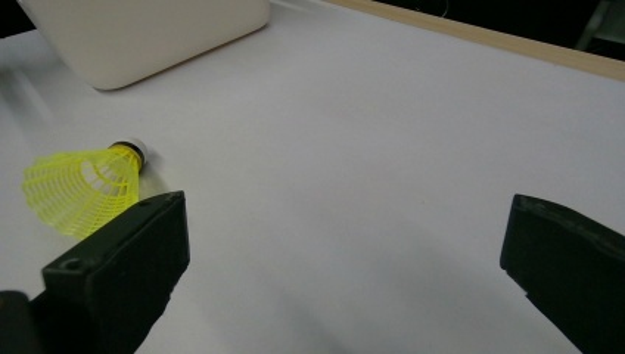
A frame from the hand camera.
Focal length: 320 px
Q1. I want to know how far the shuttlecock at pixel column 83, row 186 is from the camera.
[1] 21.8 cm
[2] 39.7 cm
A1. 1

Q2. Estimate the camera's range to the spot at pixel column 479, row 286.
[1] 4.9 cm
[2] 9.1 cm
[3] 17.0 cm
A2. 3

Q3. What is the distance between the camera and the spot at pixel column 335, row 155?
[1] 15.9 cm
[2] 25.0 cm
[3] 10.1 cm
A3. 2

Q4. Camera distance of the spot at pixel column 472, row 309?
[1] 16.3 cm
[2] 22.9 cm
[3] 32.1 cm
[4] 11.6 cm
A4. 1

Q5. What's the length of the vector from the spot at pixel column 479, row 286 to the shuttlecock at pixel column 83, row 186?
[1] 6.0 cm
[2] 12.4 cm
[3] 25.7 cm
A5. 3

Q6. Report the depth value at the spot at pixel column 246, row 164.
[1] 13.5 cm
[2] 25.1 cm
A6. 2

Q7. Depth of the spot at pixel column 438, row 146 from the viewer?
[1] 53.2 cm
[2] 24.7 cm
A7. 2

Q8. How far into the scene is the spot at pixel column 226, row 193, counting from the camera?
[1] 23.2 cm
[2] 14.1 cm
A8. 1

